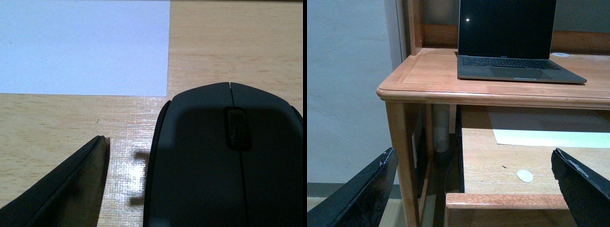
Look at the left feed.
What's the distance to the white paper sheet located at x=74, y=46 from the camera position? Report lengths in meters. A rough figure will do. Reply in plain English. Around 0.12 metres.
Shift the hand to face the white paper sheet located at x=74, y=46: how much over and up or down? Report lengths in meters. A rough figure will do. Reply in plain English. About 0.06 metres left and 0.03 metres up.
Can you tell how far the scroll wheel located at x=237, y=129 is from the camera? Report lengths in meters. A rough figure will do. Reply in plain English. Roughly 0.09 metres from the viewpoint.
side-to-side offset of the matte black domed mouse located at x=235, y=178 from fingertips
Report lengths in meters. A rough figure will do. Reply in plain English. Around 0.01 metres right.
